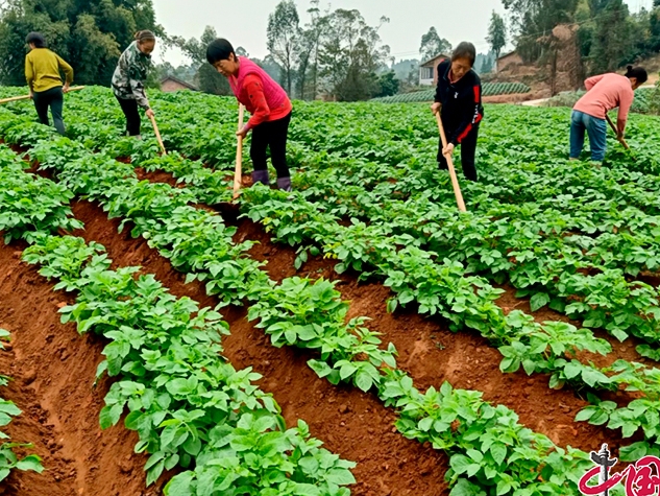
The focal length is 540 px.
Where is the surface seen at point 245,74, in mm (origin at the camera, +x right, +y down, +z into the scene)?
(-812, -1657, 5171)

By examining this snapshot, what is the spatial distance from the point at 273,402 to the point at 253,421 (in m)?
0.34

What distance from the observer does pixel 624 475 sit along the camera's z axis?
2393mm

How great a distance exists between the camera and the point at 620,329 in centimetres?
353

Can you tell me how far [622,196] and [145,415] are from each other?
5699 millimetres

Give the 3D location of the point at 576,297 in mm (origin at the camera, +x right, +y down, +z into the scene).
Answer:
(1751, 351, 3915)

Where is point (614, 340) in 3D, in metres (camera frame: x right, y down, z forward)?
(1.87, 0.61, 3.62)

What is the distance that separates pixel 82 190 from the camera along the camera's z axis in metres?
5.61

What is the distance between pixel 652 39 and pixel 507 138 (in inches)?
1700

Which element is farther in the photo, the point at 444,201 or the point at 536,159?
the point at 536,159

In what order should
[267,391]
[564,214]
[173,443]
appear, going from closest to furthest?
1. [173,443]
2. [267,391]
3. [564,214]

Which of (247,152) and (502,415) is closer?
(502,415)

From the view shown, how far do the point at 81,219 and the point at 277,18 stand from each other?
5707cm

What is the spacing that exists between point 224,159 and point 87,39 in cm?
2993

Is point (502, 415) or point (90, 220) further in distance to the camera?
point (90, 220)

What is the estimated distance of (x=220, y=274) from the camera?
3861 millimetres

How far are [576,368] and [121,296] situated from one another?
265 cm

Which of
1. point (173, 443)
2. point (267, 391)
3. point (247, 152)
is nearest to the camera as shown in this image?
point (173, 443)

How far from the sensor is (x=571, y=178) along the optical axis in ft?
21.7

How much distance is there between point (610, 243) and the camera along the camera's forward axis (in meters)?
4.50

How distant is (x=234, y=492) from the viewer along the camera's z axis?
197 cm

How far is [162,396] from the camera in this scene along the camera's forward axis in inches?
94.1

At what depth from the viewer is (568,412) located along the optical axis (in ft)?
9.53
